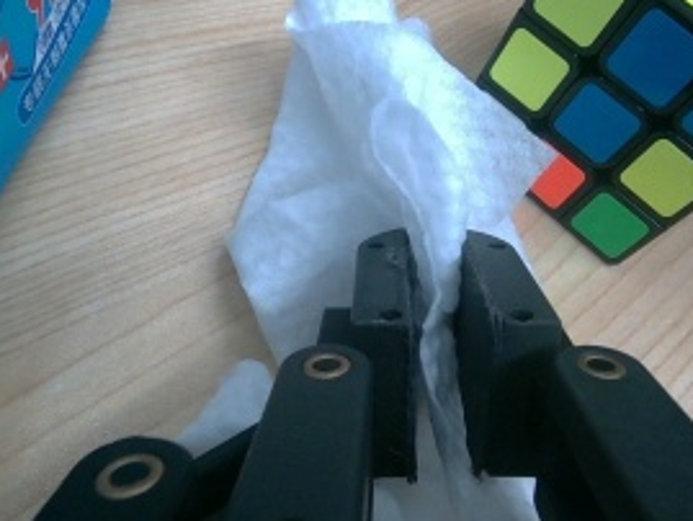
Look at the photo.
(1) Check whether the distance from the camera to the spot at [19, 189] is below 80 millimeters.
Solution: No
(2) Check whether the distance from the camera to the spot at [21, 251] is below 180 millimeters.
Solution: Yes
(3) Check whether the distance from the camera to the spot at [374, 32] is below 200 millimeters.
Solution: Yes
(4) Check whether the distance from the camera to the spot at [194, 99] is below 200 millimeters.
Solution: Yes
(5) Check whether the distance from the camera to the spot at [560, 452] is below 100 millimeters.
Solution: Yes
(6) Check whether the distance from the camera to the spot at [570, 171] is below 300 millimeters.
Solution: Yes
